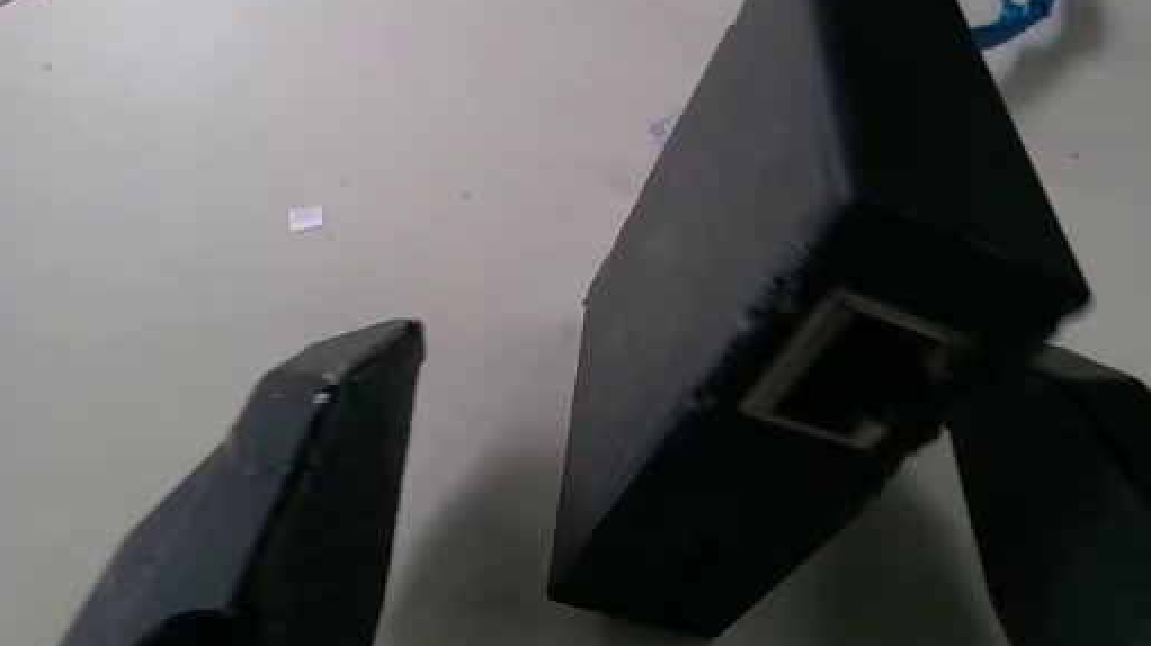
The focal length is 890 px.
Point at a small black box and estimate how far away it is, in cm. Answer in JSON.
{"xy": [841, 248], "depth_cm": 5.7}
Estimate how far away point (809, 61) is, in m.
0.07
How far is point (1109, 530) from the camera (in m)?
0.07
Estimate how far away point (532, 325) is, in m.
0.12
